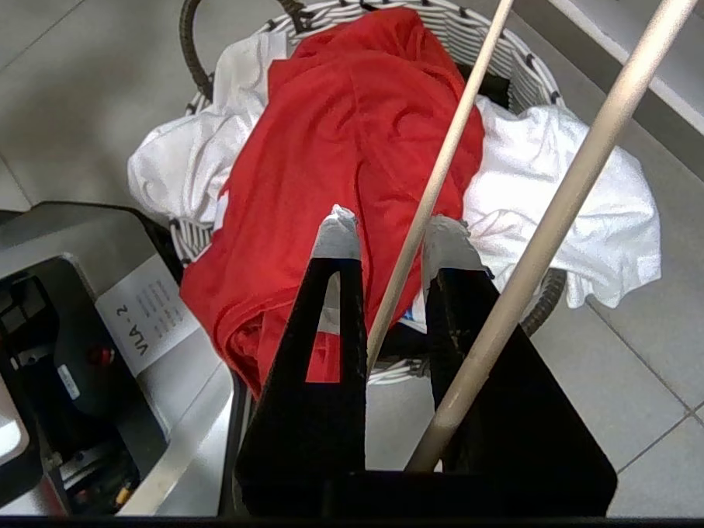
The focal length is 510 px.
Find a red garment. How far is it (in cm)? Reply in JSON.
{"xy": [344, 142], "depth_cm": 41.2}
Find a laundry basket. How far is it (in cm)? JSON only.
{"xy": [458, 26], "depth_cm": 48.4}
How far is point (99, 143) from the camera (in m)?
0.943
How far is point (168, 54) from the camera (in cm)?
94.6
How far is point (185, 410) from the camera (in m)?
0.566
